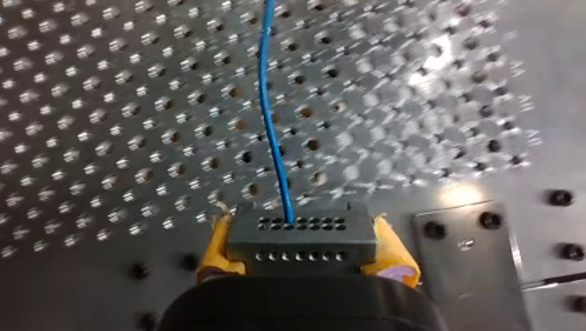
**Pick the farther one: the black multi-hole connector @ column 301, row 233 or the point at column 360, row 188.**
the point at column 360, row 188

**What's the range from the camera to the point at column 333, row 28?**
24.1 cm

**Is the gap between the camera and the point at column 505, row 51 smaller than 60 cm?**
yes

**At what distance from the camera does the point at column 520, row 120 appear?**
23.4 cm

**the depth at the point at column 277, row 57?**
24.2 cm

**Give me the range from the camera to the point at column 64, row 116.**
24.8 cm

